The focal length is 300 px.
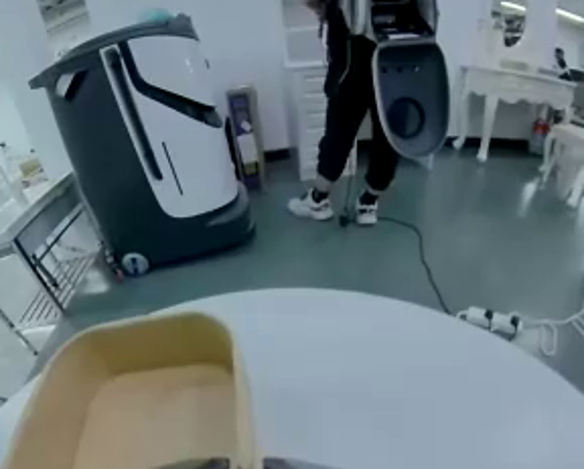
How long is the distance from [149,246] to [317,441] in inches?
55.40

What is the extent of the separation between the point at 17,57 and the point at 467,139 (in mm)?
3320

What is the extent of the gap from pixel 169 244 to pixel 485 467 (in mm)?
1442

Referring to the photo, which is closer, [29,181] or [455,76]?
[29,181]

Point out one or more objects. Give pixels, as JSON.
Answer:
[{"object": "pale cable", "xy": [576, 319]}]

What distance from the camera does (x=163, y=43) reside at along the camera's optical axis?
1.066 metres

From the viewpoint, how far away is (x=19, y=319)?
4.520 feet

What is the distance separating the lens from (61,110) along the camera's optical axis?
1.040m

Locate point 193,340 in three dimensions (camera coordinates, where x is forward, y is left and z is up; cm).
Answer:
(14.9, 5.2, -5.5)

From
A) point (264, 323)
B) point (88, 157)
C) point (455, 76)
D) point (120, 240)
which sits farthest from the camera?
point (455, 76)

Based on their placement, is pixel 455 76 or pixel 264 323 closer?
pixel 264 323

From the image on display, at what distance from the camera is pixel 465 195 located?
191.2 centimetres

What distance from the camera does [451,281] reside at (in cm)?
124.5

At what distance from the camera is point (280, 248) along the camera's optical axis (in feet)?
4.978

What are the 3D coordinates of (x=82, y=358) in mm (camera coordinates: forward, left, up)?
(137, 118, -66)

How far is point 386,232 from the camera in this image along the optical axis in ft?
5.198

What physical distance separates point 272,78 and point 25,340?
2.416 meters

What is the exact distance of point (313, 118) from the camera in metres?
1.990
